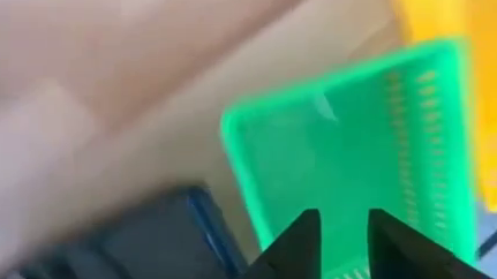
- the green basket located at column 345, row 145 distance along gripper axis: 14.2 centimetres
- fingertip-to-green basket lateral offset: 1.7 centimetres to the right
